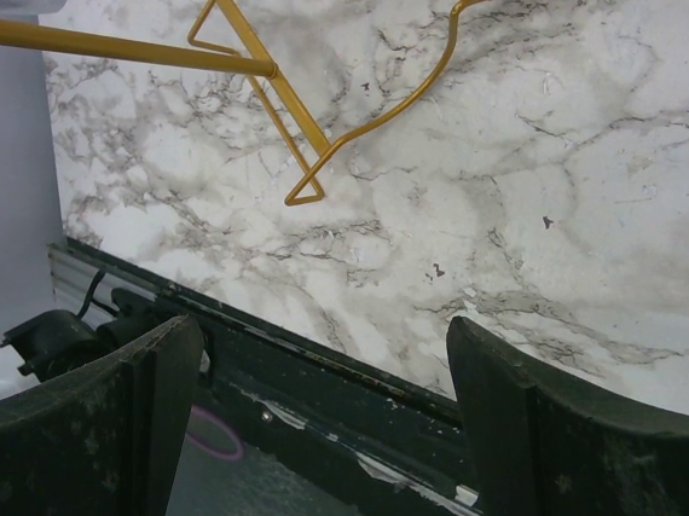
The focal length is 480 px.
Comparing how far the point at (528, 474) and the point at (436, 6) are from the camera, the farther is the point at (436, 6).
The segment joining the point at (665, 96) and the point at (386, 479) has a length of 0.331 m.
Of the point at (148, 80) and the point at (575, 111), the one farther from the camera is the point at (148, 80).
